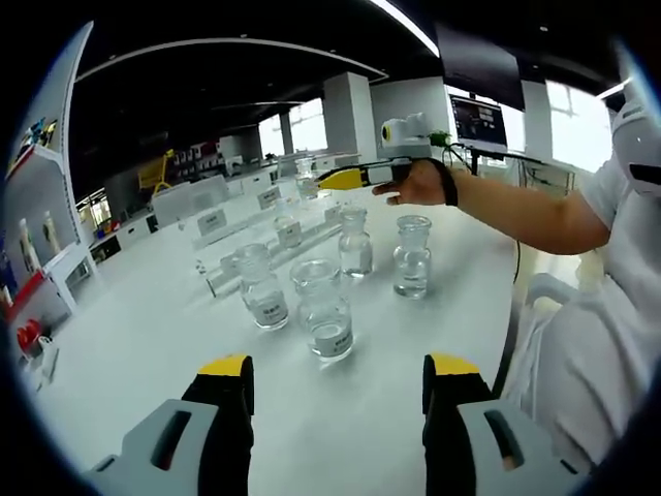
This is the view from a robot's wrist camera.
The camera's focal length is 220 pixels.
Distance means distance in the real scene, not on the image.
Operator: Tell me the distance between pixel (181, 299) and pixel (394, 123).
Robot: Close to 44.5 cm.
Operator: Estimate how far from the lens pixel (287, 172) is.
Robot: 269.1 cm, roughly.
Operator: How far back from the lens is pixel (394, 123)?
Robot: That's 28.3 cm.
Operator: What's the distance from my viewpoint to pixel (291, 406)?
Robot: Pixel (291, 406) sits about 14.5 cm away.
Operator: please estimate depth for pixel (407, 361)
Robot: Maybe 17.4 cm.
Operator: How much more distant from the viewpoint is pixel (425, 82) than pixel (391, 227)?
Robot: Looks like 292.9 cm.
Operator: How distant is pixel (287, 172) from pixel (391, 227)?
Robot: About 257.5 cm, straight-line.
